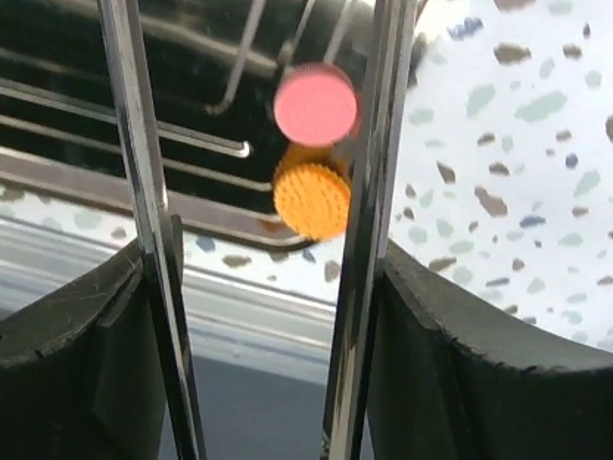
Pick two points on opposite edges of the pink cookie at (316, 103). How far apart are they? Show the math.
Actual span ≈ 4.6 cm
Edges: (316, 64), (316, 146)
Span in the image = 146 - 64 = 82 px
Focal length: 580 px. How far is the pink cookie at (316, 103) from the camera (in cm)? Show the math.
Distance from the camera = focal length × actual span / span in the image = 580 × 4.6 / 82 = 32.5 cm
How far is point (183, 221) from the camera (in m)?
0.366
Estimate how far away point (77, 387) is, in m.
0.067
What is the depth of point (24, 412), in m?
0.053
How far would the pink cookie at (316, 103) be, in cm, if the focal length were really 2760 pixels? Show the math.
Distance from the camera = focal length × actual span / span in the image = 2760 × 4.6 / 82 = 154.8 cm
